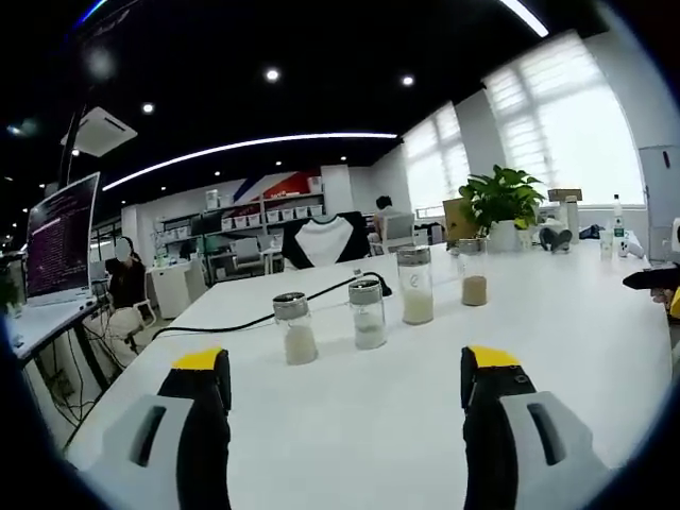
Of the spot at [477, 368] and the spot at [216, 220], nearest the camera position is the spot at [477, 368].
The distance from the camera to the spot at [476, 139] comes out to 2.3 metres.
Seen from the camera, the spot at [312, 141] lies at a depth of 4.3 metres.
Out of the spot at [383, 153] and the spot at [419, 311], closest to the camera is the spot at [419, 311].
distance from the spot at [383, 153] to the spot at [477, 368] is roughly 5.5 metres
